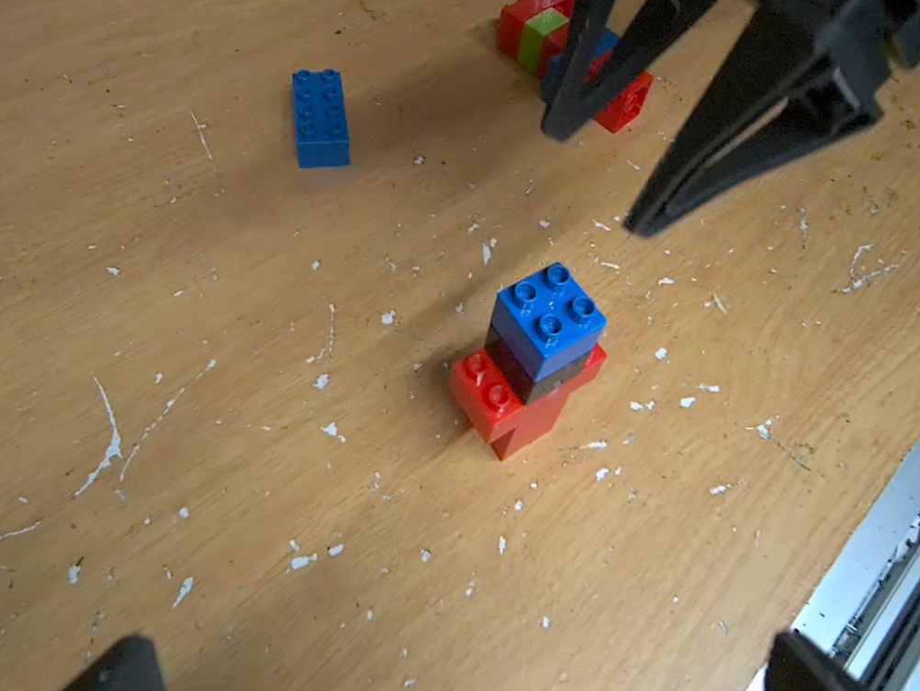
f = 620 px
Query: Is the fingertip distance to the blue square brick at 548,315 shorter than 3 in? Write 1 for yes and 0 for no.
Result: 0
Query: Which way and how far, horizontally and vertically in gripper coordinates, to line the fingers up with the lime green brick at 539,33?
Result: 2.7 in to the right, then 2.1 in up
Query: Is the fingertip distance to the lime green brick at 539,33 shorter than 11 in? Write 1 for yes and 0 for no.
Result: 0
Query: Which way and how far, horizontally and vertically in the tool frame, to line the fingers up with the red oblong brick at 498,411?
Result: 0.9 in to the right, then 2.5 in down
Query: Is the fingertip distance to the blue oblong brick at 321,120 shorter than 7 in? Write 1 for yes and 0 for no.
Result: 0
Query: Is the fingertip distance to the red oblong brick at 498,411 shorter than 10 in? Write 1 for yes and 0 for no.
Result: 1
